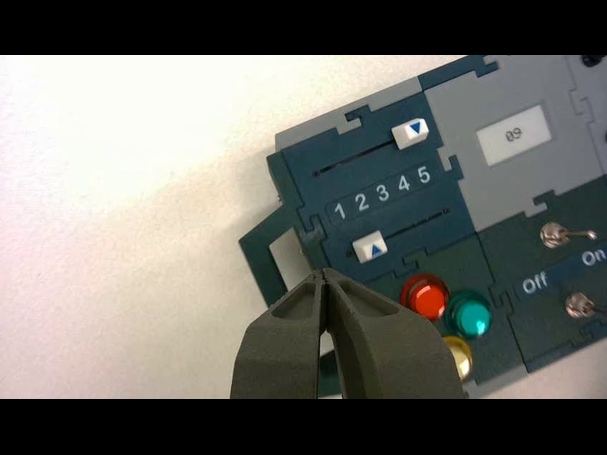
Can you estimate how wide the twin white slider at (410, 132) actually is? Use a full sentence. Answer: From the image, the width of the twin white slider at (410, 132) is estimated at 1.4 centimeters.
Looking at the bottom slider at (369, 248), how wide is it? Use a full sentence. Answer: The real-world width of the bottom slider at (369, 248) is close to 1.9 centimeters.
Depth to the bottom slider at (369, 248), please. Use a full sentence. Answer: The distance between the lens and the bottom slider at (369, 248) is 18.7 centimeters.
